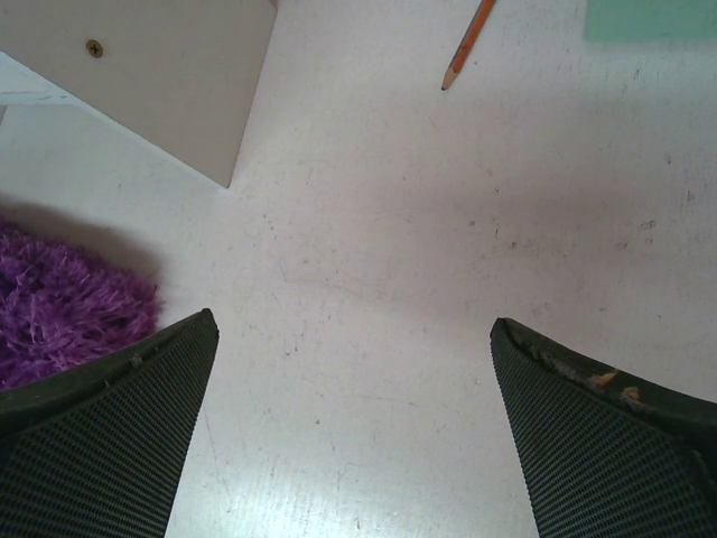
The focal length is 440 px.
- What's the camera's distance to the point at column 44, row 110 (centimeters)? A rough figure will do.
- 43 centimeters
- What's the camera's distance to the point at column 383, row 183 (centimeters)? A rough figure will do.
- 27 centimeters
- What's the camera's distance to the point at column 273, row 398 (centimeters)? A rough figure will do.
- 27 centimeters
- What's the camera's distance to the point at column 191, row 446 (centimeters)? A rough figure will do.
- 29 centimeters
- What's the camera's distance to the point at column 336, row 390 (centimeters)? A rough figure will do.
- 26 centimeters
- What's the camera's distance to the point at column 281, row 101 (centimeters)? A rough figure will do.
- 32 centimeters
